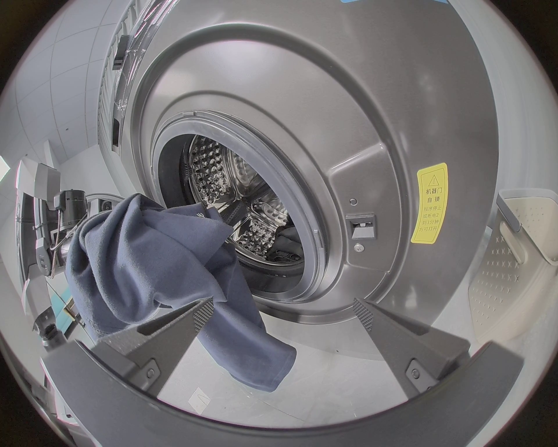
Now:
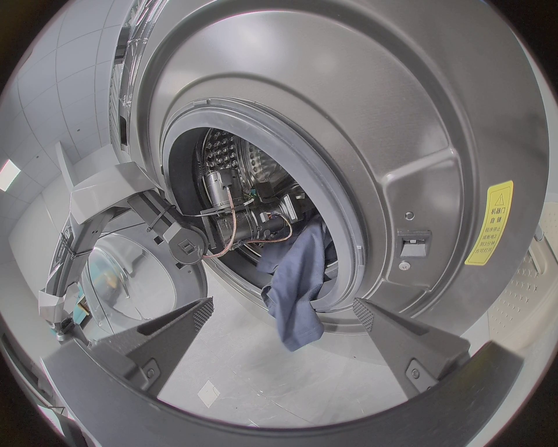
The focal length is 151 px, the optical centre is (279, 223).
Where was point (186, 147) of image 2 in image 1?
[174, 151]
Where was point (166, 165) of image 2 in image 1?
[156, 166]
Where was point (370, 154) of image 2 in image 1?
[315, 153]
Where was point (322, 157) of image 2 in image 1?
[281, 158]
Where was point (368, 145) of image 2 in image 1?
[314, 146]
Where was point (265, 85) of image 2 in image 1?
[238, 102]
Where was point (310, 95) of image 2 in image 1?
[270, 110]
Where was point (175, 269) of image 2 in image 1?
hidden
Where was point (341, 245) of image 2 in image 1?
[303, 231]
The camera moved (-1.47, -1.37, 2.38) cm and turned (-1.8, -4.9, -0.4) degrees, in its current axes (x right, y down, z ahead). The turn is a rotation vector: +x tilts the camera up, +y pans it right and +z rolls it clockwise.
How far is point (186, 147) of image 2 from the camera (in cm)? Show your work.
In image 1: (174, 151)
Lens distortion: too large to triangulate
Estimated depth ~ 17.9 cm
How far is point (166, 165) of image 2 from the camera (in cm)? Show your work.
In image 1: (156, 166)
Lens distortion: too large to triangulate
Estimated depth ~ 17.9 cm
